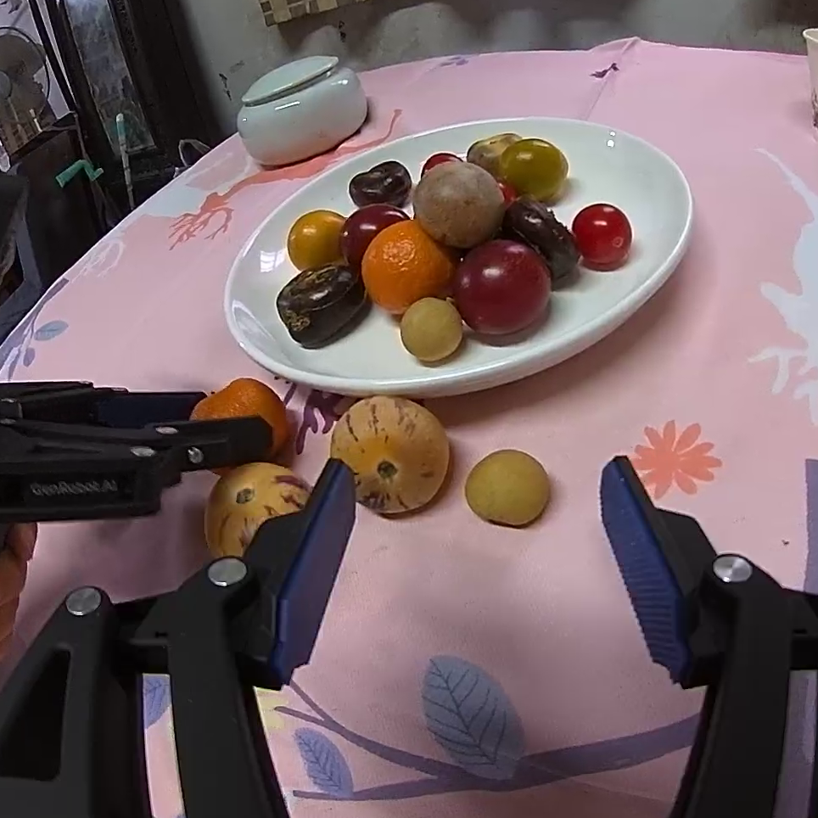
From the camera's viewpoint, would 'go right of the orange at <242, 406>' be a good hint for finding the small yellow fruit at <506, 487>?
Yes.

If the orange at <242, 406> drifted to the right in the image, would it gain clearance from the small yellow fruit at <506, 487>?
No.

